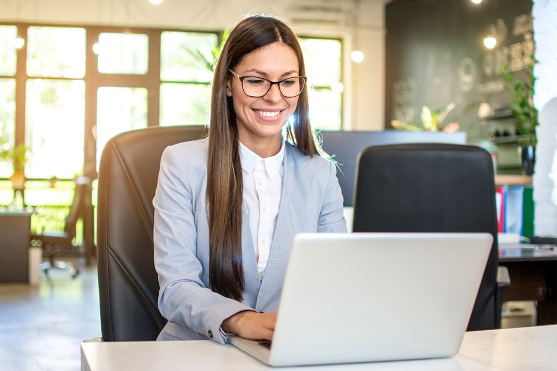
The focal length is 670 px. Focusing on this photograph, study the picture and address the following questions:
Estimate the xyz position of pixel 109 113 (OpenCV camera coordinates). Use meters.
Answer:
(-2.21, -0.94, 8.72)

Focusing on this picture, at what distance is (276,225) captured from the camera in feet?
4.58

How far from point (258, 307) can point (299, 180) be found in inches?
11.8

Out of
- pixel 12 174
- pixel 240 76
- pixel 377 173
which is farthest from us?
pixel 12 174

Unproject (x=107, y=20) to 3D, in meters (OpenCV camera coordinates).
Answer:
(-2.20, -2.12, 8.58)

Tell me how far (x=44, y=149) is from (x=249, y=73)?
25.9 feet

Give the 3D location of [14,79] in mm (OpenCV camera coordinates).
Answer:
(-3387, -1360, 8547)

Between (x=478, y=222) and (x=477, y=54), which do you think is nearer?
(x=478, y=222)

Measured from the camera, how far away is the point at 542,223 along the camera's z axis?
11.8 feet

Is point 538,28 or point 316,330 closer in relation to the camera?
point 316,330

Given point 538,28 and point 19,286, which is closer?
point 538,28

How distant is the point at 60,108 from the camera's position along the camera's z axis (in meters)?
8.65

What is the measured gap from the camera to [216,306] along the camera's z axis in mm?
1122

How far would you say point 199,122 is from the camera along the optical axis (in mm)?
8953

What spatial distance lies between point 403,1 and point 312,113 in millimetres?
7966

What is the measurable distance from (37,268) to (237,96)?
5.51 m

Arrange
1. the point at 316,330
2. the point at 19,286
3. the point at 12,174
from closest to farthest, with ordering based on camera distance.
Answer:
1. the point at 316,330
2. the point at 19,286
3. the point at 12,174

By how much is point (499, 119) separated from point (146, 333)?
6.10 m

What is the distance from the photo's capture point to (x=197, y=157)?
1.40m

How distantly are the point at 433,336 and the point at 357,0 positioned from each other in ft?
29.0

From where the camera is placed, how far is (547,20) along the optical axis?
12.3ft

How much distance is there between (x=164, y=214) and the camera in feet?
4.36

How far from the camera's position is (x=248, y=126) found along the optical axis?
57.1 inches
